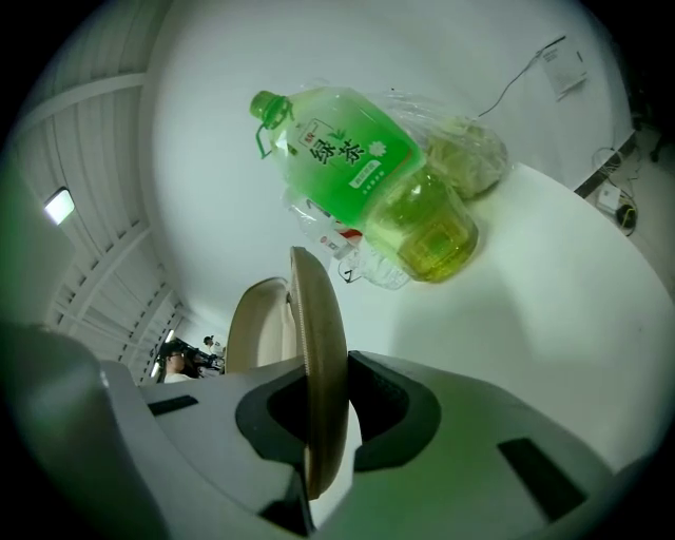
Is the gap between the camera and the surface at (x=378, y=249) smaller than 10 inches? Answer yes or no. yes
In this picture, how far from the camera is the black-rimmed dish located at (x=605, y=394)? can't see any black-rimmed dish
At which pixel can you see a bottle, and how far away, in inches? (x=359, y=153), 4.3 inches
